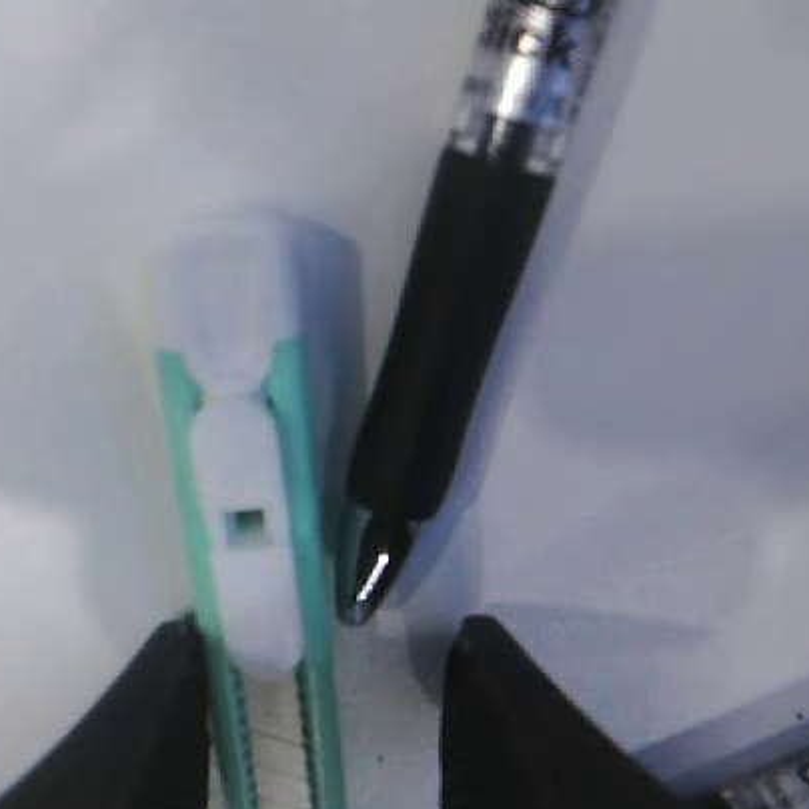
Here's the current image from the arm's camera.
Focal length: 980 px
In a mirrored copy of this image, which would be further right, the black pen near (457, 343) or the knife near (257, 661)?
The knife.
When pixel columns are numbered from the left, which object has the smaller column index, the knife near (257, 661) or the black pen near (457, 343)?
The knife.
